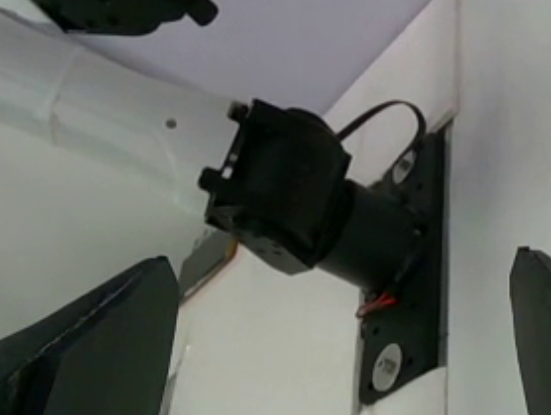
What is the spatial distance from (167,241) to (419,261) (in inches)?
20.90

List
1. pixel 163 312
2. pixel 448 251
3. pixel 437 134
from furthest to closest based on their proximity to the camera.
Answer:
pixel 437 134 → pixel 448 251 → pixel 163 312

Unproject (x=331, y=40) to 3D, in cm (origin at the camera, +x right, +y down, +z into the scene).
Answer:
(5.6, -16.2, 75.2)

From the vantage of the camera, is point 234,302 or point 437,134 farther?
point 234,302

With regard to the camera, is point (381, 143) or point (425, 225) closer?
point (425, 225)

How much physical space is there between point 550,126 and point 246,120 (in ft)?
0.59

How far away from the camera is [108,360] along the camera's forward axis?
0.374 feet

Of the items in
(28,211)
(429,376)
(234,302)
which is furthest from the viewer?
(28,211)

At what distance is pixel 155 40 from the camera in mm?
793

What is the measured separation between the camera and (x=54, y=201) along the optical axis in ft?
3.08

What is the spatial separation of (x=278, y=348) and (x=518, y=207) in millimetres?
300

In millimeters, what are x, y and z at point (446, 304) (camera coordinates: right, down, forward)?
(104, 59, 470)

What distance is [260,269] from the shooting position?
822 millimetres

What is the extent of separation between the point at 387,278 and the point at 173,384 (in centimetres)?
48.7

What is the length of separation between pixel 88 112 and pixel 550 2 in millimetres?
310

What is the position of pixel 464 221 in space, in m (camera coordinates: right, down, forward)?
(0.121, 0.009, 0.491)

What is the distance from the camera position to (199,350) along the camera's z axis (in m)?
0.90

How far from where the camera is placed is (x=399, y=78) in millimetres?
686

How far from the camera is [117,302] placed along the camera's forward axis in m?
0.12

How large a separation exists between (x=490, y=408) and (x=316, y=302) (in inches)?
10.74

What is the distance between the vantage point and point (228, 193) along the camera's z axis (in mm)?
455

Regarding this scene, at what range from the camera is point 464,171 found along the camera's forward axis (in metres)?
0.52

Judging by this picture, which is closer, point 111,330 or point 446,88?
point 111,330
